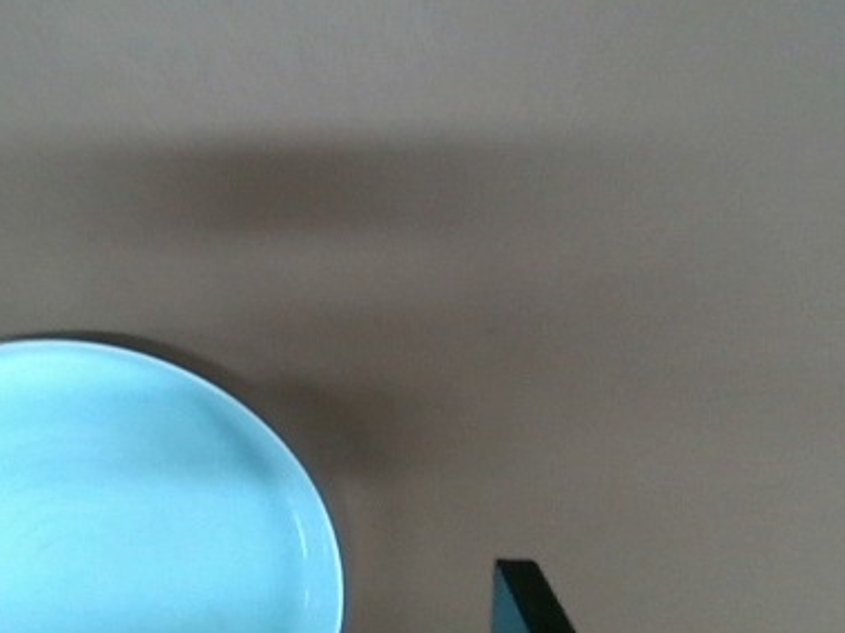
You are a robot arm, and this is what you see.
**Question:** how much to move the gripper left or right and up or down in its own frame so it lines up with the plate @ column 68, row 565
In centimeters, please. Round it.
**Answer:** Aligning the claw with the plate @ column 68, row 565 in the gripper's frame takes 7 centimeters to the left and 6 centimeters down.

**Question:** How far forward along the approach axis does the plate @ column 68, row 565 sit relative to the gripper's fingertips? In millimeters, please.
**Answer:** About 132 millimeters along the axis.

